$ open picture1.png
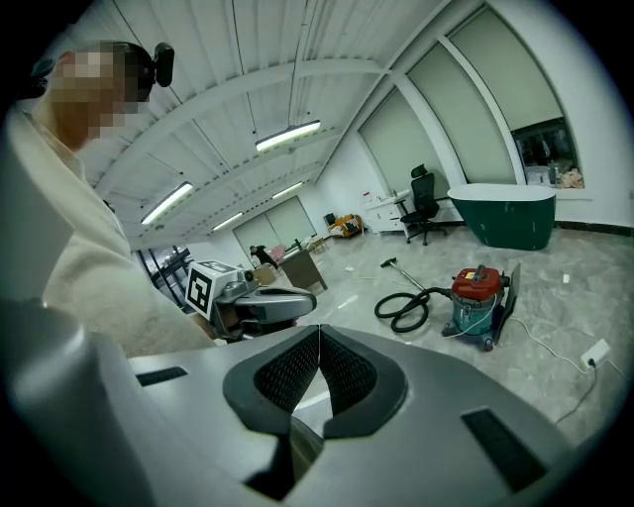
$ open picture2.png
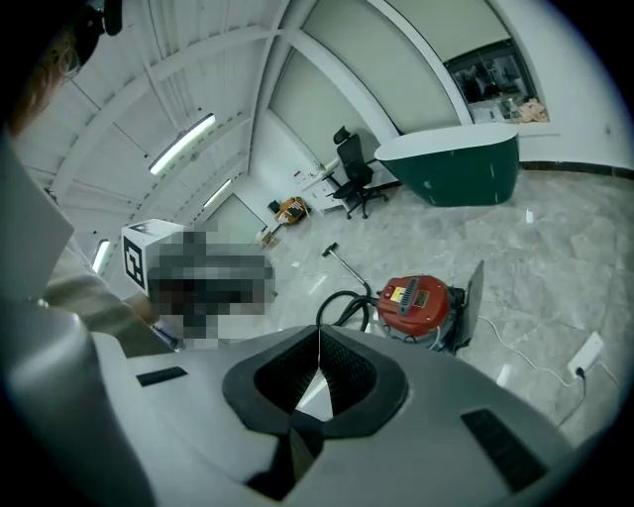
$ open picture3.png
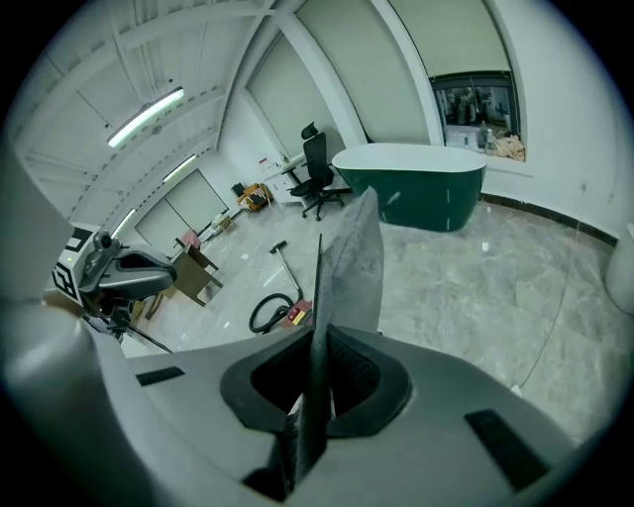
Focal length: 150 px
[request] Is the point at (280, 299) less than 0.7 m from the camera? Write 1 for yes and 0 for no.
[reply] 0
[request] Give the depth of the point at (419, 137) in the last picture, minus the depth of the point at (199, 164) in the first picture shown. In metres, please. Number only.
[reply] -0.82
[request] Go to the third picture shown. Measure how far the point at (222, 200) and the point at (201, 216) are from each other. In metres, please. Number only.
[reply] 1.05
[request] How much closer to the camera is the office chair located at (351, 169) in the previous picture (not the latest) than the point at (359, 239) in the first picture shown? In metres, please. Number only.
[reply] 2.22
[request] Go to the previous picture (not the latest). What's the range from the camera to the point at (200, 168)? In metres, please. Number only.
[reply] 2.77
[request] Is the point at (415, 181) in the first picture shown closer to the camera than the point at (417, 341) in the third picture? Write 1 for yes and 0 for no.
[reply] 0
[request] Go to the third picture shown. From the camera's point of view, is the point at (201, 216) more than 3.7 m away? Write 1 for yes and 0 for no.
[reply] 1
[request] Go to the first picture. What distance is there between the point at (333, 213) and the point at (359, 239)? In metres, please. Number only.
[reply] 2.10
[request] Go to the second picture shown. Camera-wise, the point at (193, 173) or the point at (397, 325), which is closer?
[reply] point at (397, 325)
